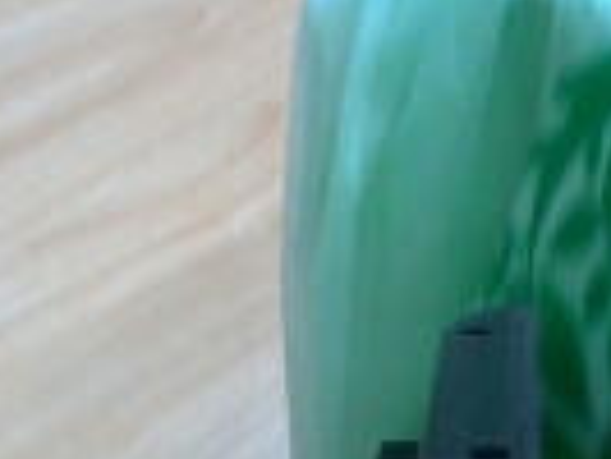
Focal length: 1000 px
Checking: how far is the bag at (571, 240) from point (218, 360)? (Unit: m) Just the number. 0.187
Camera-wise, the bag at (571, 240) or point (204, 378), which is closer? bag at (571, 240)
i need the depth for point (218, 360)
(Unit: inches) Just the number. 10.9
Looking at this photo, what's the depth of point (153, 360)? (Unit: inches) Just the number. 11.0
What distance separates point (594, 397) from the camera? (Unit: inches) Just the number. 3.9
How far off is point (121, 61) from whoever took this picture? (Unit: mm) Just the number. 389
